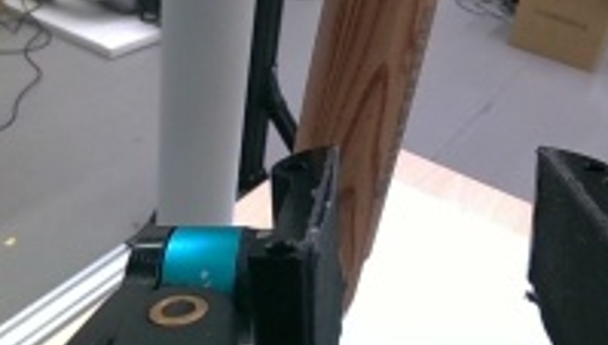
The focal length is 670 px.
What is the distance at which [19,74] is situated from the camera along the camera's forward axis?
2161 millimetres

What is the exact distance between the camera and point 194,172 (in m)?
0.155

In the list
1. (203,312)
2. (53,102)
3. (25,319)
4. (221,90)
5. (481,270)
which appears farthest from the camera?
(53,102)

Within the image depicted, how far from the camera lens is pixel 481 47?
292.9 centimetres

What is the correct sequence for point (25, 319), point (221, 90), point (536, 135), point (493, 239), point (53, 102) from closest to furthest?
point (221, 90), point (493, 239), point (25, 319), point (53, 102), point (536, 135)

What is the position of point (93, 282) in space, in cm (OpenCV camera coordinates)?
(-43.1, 22.8, 142.9)

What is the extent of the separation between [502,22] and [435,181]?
9.061 feet

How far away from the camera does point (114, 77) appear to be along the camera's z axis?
222.5 cm

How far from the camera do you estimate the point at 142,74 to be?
2.267 m

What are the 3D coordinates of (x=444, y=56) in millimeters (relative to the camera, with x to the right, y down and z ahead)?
(603, -494, 2774)

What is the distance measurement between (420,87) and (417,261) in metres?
1.928

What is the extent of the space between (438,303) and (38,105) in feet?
5.611

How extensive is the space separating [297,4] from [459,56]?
0.776 meters

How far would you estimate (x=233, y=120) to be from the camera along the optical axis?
152 mm

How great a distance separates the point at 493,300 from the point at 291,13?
8.117ft

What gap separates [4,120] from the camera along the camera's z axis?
1931 mm

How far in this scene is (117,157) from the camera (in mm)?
1858

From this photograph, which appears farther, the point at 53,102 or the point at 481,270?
the point at 53,102

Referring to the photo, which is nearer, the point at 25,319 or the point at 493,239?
the point at 493,239

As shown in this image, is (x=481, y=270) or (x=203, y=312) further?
(x=481, y=270)

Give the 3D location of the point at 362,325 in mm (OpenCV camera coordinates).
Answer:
(50, 129, 558)

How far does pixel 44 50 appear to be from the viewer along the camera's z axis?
7.582 feet

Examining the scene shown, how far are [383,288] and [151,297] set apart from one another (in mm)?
539
